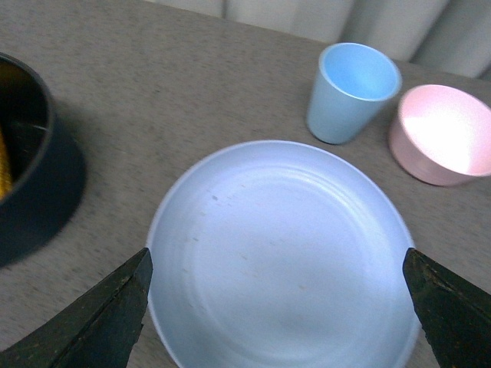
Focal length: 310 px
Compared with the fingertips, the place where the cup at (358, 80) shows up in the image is higher.
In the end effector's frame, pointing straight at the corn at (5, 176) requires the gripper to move down.
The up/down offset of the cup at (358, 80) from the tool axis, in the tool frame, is 8mm up.
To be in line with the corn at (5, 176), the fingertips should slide 211mm to the left.
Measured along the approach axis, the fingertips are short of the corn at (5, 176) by 149mm.
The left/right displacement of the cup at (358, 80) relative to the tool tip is 110mm to the right.
